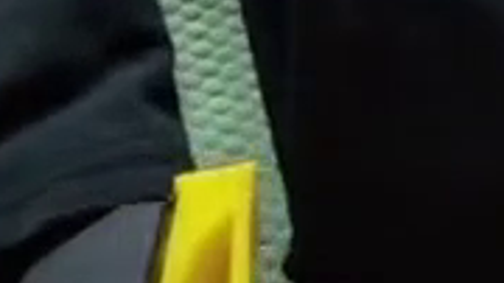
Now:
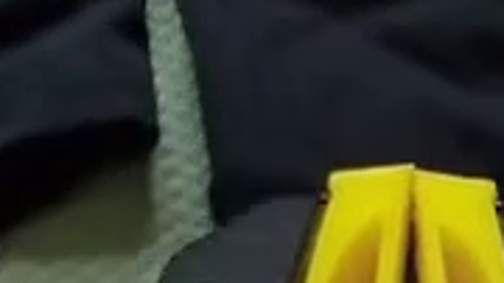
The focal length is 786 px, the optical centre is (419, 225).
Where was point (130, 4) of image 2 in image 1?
[157, 68]
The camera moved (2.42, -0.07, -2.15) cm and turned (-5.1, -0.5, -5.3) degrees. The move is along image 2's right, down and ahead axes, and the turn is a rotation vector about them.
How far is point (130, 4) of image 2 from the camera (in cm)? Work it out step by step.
In image 1: (157, 68)
Lens distortion: too large to triangulate
Estimated depth ≈ 23.5 cm
